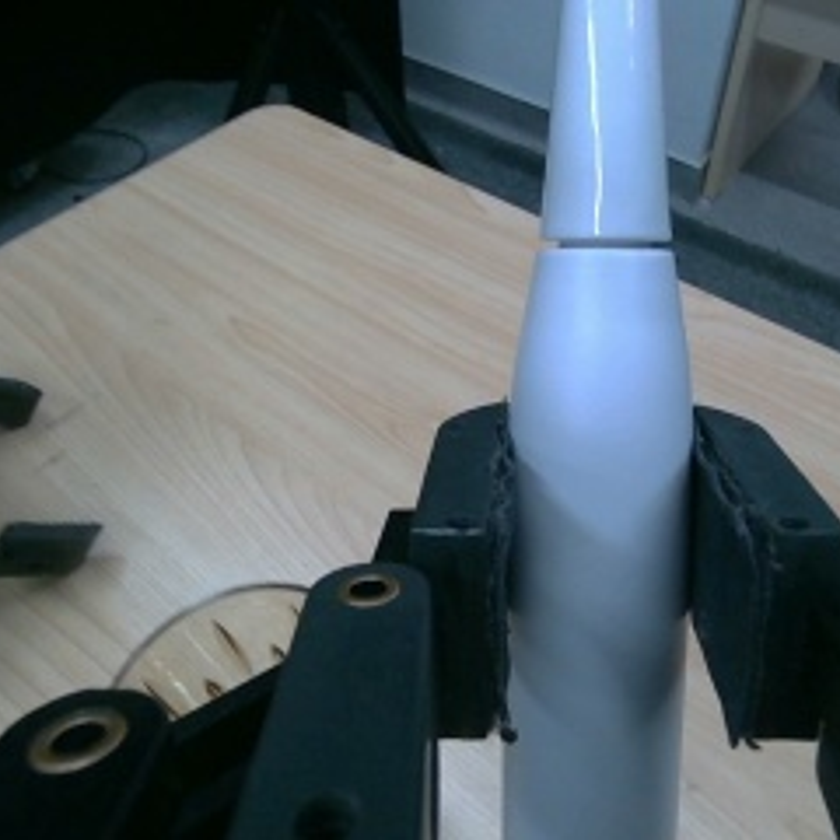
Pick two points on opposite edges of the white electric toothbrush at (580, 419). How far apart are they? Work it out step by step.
Physical span ~ 2.2 cm
Edge pixels: (512, 418), (690, 422)
Span in pixels = sqrt((690 - 512)**2 + (422 - 418)**2) = 178 px
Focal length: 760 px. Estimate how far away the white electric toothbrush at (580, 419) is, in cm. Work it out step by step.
Depth = focal length * physical span / span in pixels = 760 * 2.2 / 178 = 9.4 cm
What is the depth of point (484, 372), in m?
0.408
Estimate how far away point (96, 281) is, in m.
0.444
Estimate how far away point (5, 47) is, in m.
1.232
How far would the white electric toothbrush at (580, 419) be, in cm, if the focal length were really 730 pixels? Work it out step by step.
Depth = focal length * physical span / span in pixels = 730 * 2.2 / 178 = 9.0 cm
